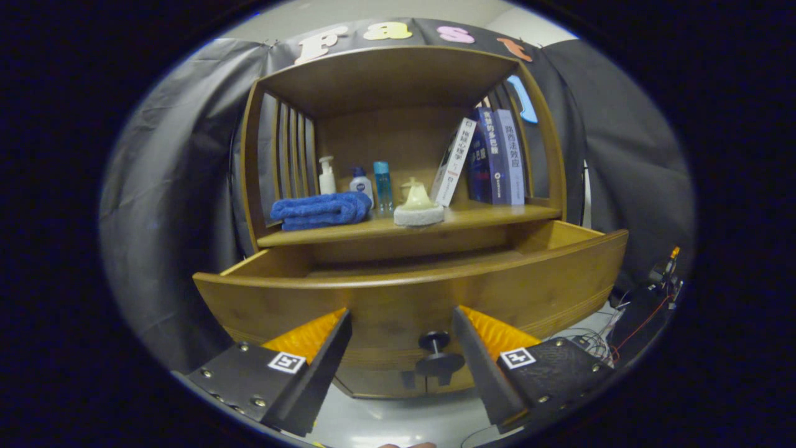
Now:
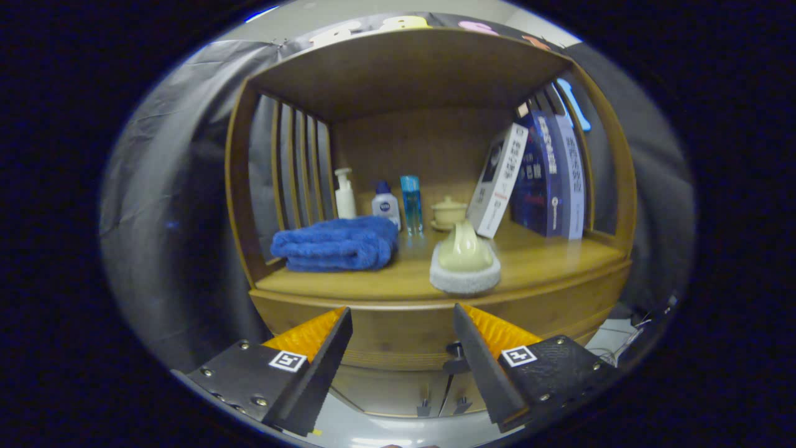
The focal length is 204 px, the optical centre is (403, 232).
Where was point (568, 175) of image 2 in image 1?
[507, 154]
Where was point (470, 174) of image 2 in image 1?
[432, 161]
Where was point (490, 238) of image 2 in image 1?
[446, 205]
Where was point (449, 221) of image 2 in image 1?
hidden
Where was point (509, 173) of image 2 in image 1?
[459, 155]
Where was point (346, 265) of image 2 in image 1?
[332, 220]
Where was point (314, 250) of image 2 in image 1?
[307, 209]
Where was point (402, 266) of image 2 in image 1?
[375, 220]
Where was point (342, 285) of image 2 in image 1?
[330, 231]
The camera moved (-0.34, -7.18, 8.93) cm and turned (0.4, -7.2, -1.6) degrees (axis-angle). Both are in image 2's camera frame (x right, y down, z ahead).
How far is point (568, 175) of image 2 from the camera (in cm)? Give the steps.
Match in image 1: (507, 154)
Lens distortion: too large to triangulate
Estimated depth ~ 24.0 cm
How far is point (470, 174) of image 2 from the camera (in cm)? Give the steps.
Match in image 1: (432, 161)
Lens distortion: too large to triangulate
Estimated depth ~ 48.2 cm
